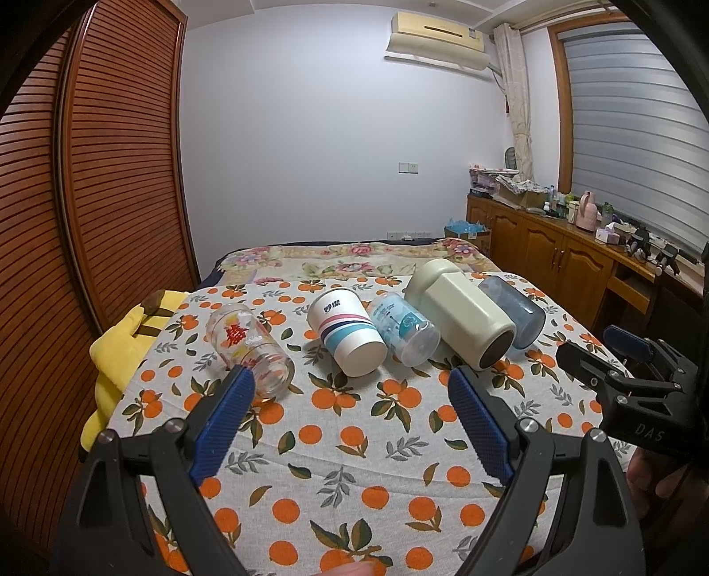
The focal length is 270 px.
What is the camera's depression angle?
27°
